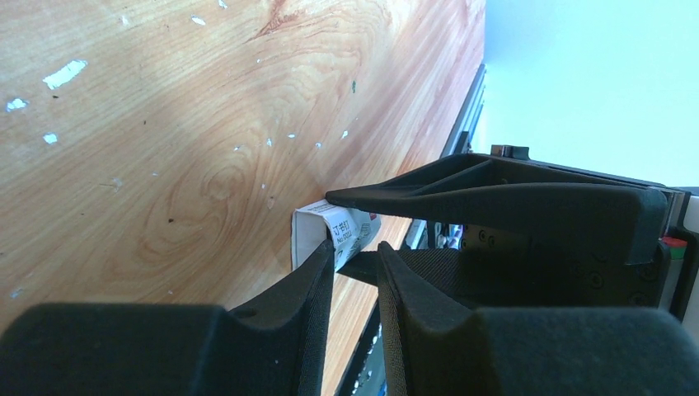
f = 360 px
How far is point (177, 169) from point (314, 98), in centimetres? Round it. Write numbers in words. seven centimetres
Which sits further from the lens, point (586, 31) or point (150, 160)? point (586, 31)
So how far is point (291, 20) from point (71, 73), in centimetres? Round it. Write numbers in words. eight centimetres
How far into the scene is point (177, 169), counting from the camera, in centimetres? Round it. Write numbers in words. ten centimetres
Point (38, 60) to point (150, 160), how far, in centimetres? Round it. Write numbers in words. three centimetres
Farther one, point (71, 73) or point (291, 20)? point (291, 20)
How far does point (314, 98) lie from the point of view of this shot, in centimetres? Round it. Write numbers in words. fifteen centimetres
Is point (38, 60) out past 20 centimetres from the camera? no
